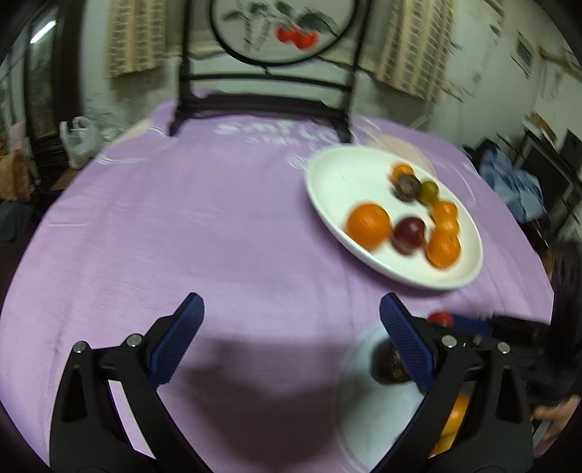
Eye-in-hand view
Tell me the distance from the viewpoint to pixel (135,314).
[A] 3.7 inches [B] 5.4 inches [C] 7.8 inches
[B] 5.4 inches
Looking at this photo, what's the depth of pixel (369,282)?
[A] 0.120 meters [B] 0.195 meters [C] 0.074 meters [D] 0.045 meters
[B] 0.195 meters
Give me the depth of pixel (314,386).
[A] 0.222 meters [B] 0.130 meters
[B] 0.130 meters
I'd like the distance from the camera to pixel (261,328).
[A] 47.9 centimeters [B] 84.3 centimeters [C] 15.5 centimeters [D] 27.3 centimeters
[C] 15.5 centimeters
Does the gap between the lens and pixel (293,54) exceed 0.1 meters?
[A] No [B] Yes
[B] Yes
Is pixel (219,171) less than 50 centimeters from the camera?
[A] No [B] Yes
[B] Yes
